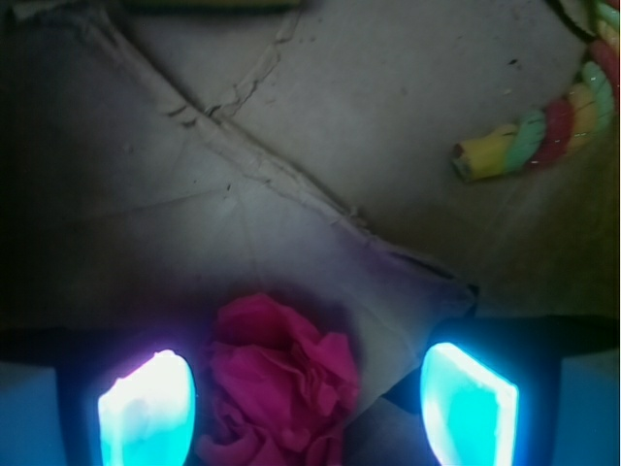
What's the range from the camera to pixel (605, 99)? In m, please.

Around 0.091 meters.

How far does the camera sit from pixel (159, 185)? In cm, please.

Around 9.5 centimeters.

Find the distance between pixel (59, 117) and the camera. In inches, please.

Around 3.3 inches.

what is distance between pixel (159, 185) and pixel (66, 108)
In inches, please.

Around 1.3 inches.

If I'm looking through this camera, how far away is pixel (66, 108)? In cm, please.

Around 8.2 centimeters.

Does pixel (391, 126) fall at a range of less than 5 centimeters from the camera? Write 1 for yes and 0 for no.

0

